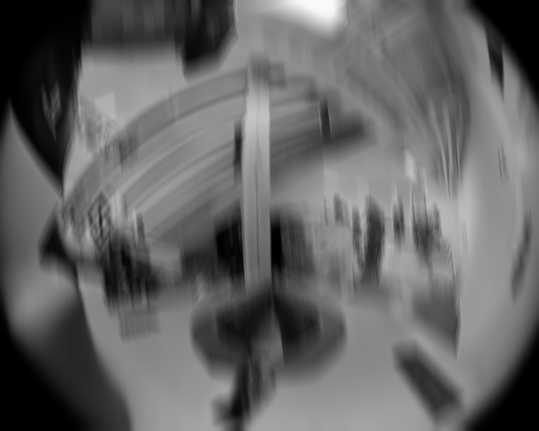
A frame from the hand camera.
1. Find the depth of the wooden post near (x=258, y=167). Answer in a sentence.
Looking through the camera, the wooden post near (x=258, y=167) is about 0.692 m away.
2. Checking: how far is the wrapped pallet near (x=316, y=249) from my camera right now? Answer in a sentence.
The distance between the lens and the wrapped pallet near (x=316, y=249) is 1.061 m.
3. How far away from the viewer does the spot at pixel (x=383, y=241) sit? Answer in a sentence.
From where the picture was taken, the spot at pixel (x=383, y=241) is about 2.029 m away.
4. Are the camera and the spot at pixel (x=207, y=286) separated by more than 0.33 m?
Yes
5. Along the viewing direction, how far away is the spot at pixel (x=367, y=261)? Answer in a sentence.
The depth of the spot at pixel (x=367, y=261) is 2.031 m.
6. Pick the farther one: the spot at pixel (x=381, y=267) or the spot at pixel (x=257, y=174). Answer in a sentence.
Of the spot at pixel (x=381, y=267) and the spot at pixel (x=257, y=174), the more remote from the camera is the spot at pixel (x=381, y=267).
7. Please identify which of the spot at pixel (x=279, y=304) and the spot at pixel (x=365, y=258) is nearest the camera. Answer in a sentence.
In the comparison between the spot at pixel (x=279, y=304) and the spot at pixel (x=365, y=258), the closer to the camera is the spot at pixel (x=279, y=304).
